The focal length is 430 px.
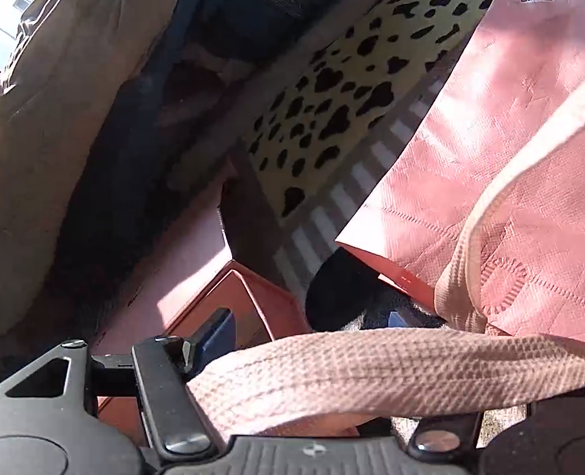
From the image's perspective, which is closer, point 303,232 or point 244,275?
point 244,275

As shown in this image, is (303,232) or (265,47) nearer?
(303,232)

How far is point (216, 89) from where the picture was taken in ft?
1.887

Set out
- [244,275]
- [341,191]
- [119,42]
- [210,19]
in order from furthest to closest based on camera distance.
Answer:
[210,19]
[119,42]
[341,191]
[244,275]

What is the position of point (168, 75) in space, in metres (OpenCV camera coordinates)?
(-0.177, -0.225, 0.552)

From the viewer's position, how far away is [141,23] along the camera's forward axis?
1.481 ft

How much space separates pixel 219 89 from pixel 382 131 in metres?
0.325

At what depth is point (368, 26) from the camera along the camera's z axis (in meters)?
0.441

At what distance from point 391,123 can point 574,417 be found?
0.997 ft

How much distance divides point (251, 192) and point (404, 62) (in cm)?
20.5

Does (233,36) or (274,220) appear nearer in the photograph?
(274,220)

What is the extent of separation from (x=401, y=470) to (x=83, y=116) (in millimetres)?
549

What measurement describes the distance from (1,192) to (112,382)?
0.637m

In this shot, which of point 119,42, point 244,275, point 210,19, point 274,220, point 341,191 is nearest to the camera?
point 244,275

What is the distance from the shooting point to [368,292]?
27.3cm

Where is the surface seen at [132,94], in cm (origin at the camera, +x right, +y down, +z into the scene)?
(-20.8, -18.2, 50.1)

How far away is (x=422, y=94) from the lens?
1.054 feet

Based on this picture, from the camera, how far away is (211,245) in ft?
1.090

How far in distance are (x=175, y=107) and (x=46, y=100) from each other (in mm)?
186

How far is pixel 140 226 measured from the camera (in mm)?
589

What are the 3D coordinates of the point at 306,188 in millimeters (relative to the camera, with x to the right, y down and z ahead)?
(12, -44, 379)

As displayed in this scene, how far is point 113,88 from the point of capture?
1.572ft

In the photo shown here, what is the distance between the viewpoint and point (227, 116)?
57.0 centimetres
